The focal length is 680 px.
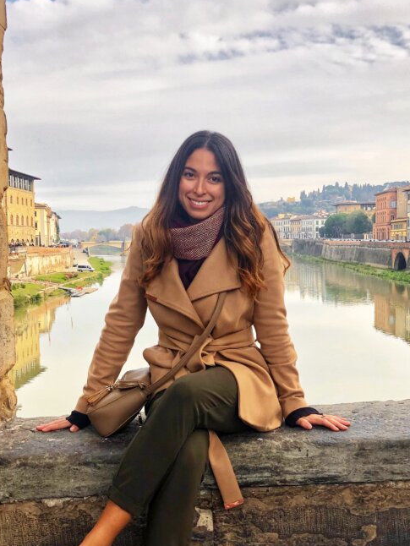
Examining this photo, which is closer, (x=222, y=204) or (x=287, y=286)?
(x=222, y=204)

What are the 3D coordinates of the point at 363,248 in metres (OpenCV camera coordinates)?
(13.21, -1.98, 56.60)

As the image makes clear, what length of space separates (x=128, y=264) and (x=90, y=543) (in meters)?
0.86

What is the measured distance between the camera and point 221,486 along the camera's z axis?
5.92ft

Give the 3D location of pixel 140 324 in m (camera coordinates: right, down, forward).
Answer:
(-0.21, 0.17, 2.20)

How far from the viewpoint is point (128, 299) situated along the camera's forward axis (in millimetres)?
2159

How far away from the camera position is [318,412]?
2091mm

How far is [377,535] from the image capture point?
6.16ft

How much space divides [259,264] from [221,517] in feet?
2.50

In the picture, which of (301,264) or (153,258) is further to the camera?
(301,264)

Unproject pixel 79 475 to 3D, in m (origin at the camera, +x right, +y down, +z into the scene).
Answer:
(-0.35, 0.56, 1.87)

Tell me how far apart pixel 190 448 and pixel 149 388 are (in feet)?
0.96

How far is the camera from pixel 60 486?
6.16 feet

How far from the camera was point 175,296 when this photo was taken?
207 cm

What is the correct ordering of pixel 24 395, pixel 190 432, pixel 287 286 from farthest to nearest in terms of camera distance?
pixel 287 286 > pixel 24 395 > pixel 190 432

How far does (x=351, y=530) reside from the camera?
188 cm

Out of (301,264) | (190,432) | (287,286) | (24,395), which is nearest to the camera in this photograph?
(190,432)

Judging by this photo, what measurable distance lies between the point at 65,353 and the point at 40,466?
53.3 feet

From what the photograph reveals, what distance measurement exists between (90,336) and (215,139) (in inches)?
735

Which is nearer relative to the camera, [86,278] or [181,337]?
[181,337]

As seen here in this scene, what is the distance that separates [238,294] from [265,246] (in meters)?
0.18

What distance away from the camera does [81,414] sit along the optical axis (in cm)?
210

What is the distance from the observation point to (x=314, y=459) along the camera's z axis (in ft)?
6.14
